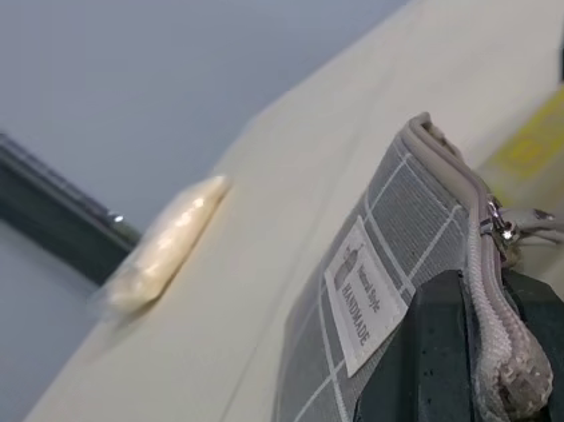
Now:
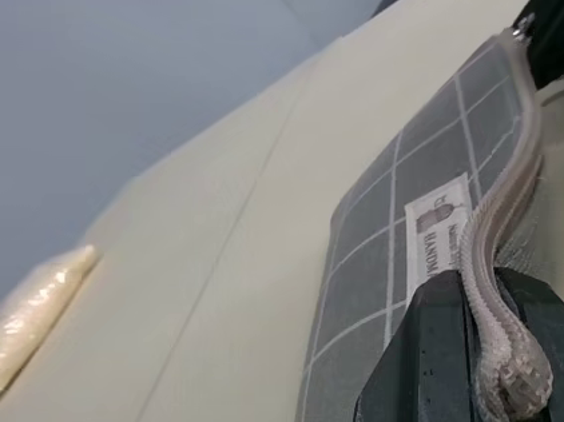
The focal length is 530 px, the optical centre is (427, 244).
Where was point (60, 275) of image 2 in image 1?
[199, 201]
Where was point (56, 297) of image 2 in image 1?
[196, 220]
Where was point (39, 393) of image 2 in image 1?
[187, 300]
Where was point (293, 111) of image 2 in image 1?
[407, 41]
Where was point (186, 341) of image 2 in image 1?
[315, 253]
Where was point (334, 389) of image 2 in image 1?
hidden
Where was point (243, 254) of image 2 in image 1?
[365, 175]
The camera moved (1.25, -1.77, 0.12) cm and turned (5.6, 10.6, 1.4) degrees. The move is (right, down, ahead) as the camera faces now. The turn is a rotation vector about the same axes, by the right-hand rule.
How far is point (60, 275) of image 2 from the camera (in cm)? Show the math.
Same point in image 1: (199, 201)
Lens distortion: too large to triangulate
Depth ~ 53.4 cm
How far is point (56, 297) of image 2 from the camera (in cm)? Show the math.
Same point in image 1: (196, 220)
Lens distortion: too large to triangulate
Depth ~ 51.4 cm
